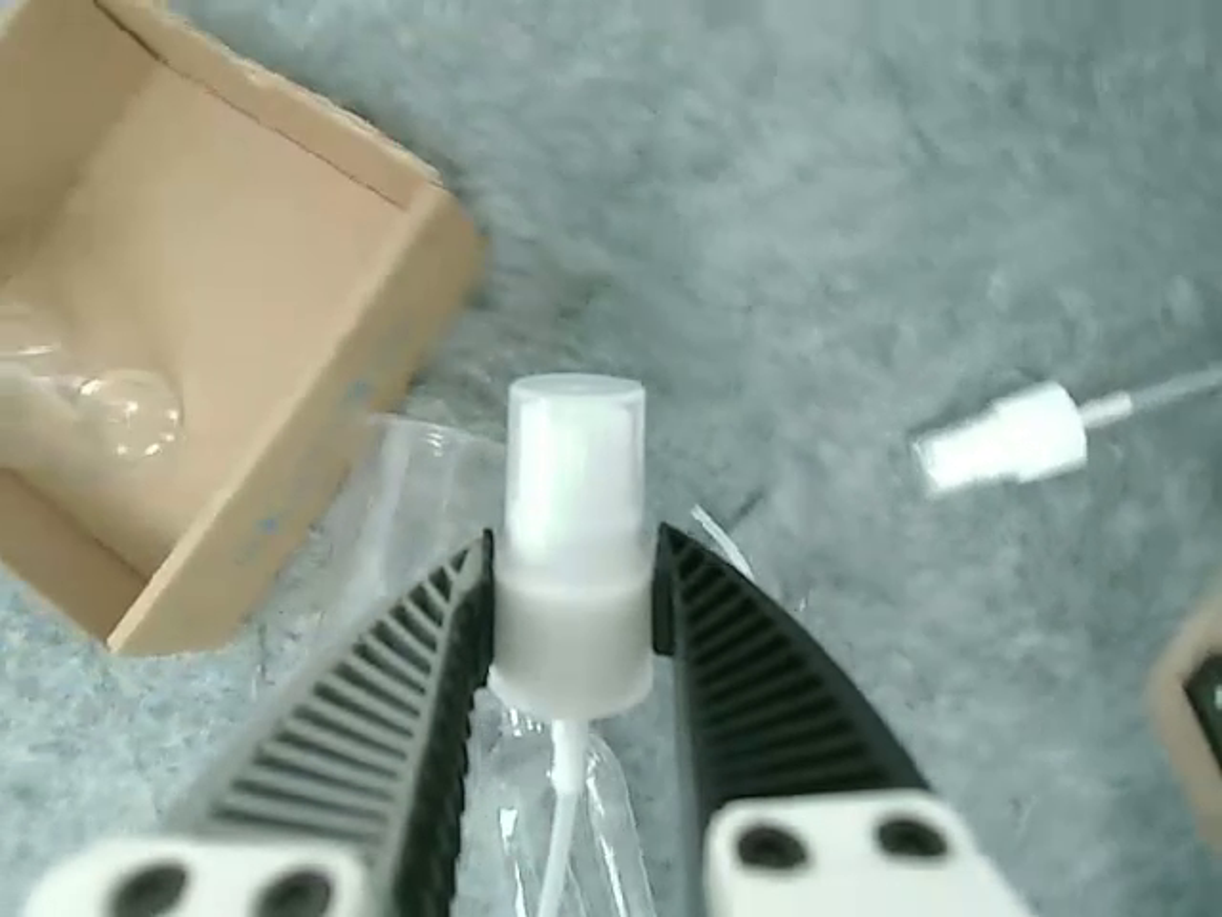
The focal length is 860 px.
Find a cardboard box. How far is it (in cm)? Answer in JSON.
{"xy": [287, 400], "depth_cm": 26.4}
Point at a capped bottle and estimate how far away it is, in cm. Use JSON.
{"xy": [568, 640], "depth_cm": 12.2}
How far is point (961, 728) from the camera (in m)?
0.262
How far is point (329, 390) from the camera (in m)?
0.273
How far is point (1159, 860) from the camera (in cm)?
24.8
